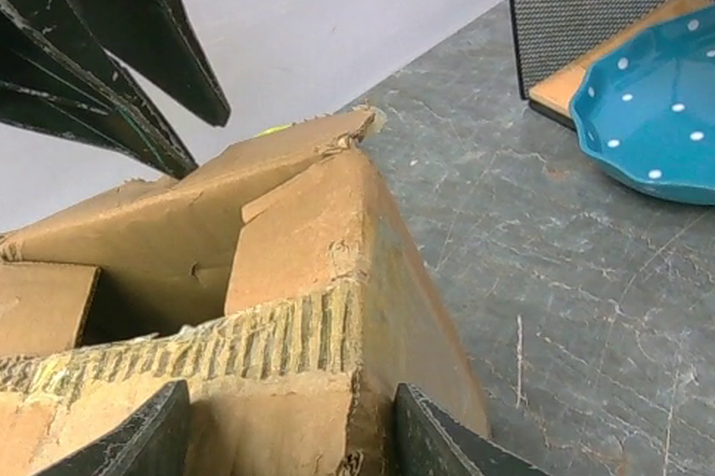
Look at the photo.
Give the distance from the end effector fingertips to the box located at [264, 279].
4 cm
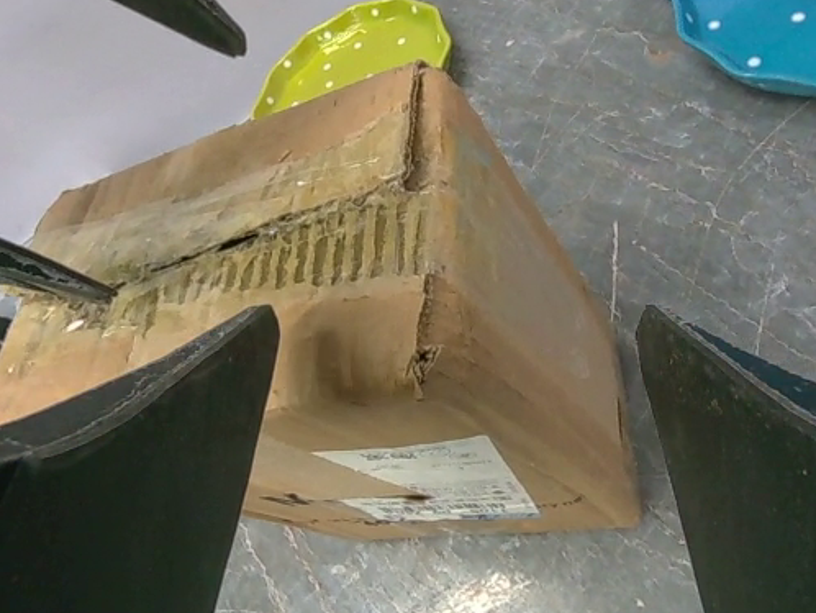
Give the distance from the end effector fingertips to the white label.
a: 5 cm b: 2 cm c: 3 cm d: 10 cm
d: 10 cm
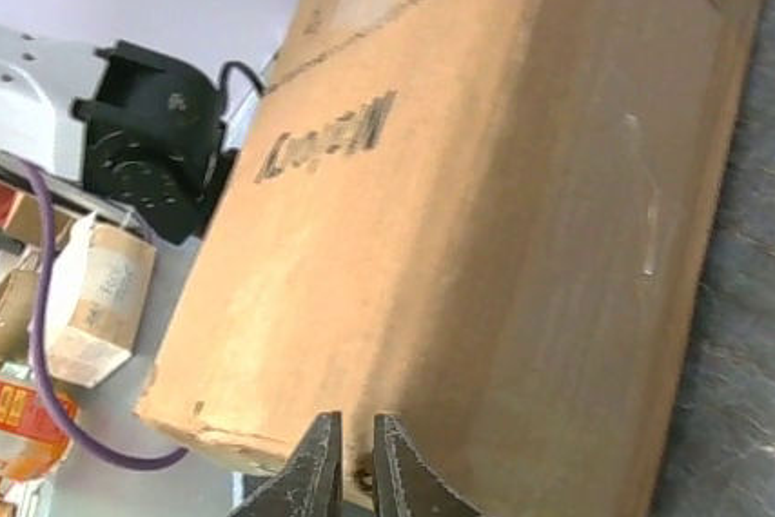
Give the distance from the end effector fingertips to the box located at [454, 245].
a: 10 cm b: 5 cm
b: 5 cm
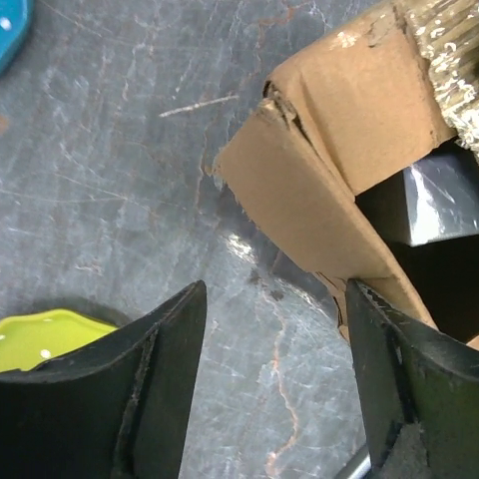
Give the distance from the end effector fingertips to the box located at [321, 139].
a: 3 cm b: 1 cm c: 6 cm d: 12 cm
c: 6 cm
